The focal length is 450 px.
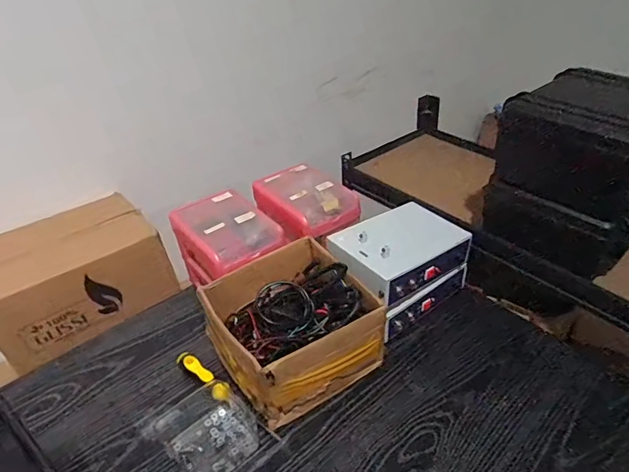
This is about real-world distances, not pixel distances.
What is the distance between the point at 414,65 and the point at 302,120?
377mm

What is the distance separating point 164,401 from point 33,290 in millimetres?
434

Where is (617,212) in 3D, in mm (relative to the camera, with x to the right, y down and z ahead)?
(439, -34, 611)

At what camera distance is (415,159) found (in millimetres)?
1034

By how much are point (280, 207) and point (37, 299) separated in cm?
52.7

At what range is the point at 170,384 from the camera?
69.2 cm

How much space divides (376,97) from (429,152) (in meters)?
0.213

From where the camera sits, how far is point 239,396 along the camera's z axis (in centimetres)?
65.5

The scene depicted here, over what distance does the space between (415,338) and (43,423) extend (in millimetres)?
557

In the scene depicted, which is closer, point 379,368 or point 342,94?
point 379,368

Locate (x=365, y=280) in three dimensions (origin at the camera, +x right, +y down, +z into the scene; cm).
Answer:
(8.0, 7.0, 68.7)

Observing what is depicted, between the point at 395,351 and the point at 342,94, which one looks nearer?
the point at 395,351

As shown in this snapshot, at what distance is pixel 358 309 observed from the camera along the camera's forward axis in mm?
625

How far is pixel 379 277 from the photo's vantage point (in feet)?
2.163

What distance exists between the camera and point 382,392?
648 mm

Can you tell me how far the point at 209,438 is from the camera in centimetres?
61.9

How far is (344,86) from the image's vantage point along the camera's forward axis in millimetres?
1158

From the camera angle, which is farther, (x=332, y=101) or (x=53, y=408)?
(x=332, y=101)

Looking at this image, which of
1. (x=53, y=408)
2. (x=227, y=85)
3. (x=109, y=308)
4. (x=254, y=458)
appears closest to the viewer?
(x=254, y=458)

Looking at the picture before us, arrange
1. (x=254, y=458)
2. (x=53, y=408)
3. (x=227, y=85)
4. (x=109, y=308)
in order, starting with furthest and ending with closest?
(x=227, y=85), (x=109, y=308), (x=53, y=408), (x=254, y=458)

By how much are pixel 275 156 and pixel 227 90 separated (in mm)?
217

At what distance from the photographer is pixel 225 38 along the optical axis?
1174mm

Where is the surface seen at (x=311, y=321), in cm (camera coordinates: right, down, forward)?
(-0.3, 12.7, 65.6)
